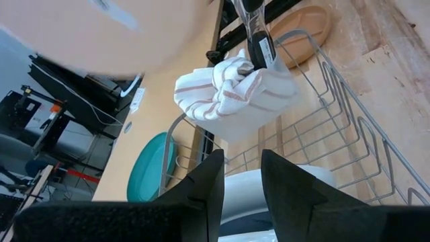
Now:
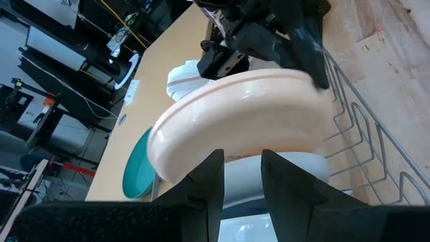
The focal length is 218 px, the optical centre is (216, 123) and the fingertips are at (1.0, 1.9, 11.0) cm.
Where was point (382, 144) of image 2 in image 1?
[389, 159]
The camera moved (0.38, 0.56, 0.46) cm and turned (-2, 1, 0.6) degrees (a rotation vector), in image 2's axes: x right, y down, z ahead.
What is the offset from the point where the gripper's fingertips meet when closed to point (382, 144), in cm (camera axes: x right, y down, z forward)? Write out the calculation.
Match in image 1: (389, 159)
Lens distortion: small
Without the rotation = (389, 159) rotated by (2, -1, -0.6) degrees = (382, 149)
Shift in y = 149 − 144 = 5 px, too small to triangulate
Depth by eye ≈ 28.1 cm
Right of the camera ≈ 21.6 cm
Down from the camera ≈ 2.8 cm
From the fingertips = (right, down, depth) − fingertips = (21.6, 2.8, 28.1) − (1.0, 1.9, 11.0) = (20.6, 0.9, 17.1) cm
Is that point where the fingertips would close? no
